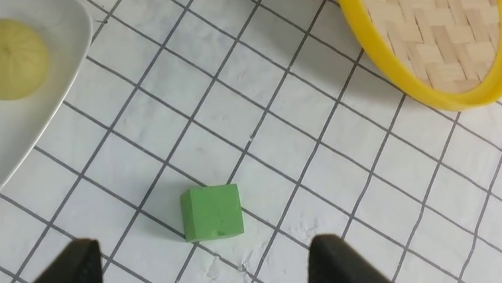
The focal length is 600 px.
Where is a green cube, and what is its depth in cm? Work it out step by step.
Pixel: (211, 213)
Edge pixels: (208, 187), (215, 238)
Span in the image = √((215 − 208)² + (238 − 187)²) = 51 px
Physical span ≈ 3.5 cm
Depth = focal length × physical span / span in the image = 600 × 3.5 / 51 = 41.2 cm
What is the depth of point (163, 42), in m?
0.478
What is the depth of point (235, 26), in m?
0.497
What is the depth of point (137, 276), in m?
0.418
